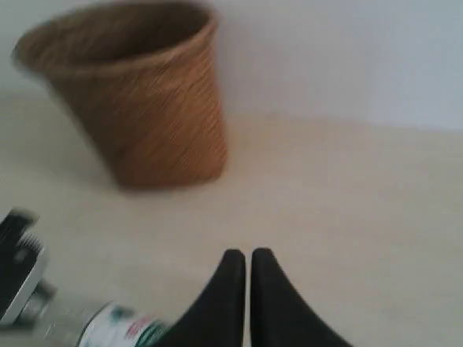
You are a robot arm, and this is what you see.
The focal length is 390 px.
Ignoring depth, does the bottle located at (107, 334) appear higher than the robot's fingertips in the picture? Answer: No.
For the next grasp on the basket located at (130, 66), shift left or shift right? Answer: That's left.
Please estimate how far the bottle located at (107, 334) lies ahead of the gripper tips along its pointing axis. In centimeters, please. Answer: Close to 17.5 cm.
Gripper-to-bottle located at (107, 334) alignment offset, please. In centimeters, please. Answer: The offset is 12.4 cm left and 18.2 cm down.
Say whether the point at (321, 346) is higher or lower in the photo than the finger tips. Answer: In the photo, the point at (321, 346) appears lower than the finger tips.
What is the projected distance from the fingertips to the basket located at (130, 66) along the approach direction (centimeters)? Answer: Something like 33.8 cm.
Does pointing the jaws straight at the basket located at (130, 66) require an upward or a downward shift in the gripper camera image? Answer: Head up to aim at the basket located at (130, 66).
